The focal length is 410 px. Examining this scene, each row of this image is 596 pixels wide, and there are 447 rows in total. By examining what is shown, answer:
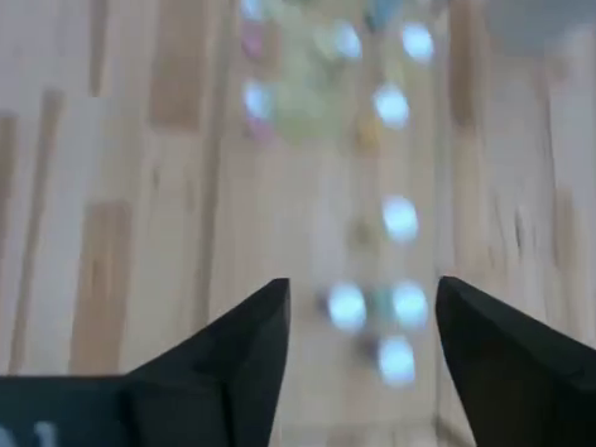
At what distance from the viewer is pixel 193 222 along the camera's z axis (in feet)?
1.26

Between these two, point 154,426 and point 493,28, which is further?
point 493,28

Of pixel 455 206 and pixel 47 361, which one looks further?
pixel 455 206

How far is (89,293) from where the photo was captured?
36.3cm

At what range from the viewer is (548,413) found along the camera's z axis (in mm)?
58

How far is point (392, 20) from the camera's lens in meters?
0.39

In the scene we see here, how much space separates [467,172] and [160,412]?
0.45 metres

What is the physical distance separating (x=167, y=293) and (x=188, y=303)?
2.1cm

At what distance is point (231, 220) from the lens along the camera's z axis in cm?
34.6

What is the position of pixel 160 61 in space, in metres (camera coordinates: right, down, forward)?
(-0.129, -0.154, 0.401)

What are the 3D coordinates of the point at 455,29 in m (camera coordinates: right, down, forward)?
(0.180, -0.222, 0.457)

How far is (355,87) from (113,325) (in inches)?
11.81

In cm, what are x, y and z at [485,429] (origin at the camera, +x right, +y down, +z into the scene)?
(3.7, 4.1, 7.7)

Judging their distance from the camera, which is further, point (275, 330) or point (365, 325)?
point (365, 325)

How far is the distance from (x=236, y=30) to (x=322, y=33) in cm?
7.8

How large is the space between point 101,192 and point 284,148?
0.17 meters

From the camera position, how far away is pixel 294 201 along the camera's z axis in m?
0.36

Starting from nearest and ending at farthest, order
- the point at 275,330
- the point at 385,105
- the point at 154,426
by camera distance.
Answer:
the point at 154,426 → the point at 275,330 → the point at 385,105

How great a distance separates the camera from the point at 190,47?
40.7 centimetres

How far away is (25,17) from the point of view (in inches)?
15.29

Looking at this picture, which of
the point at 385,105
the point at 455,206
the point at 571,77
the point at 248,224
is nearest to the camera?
the point at 385,105

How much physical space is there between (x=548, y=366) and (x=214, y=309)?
298 mm

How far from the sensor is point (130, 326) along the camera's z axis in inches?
14.34
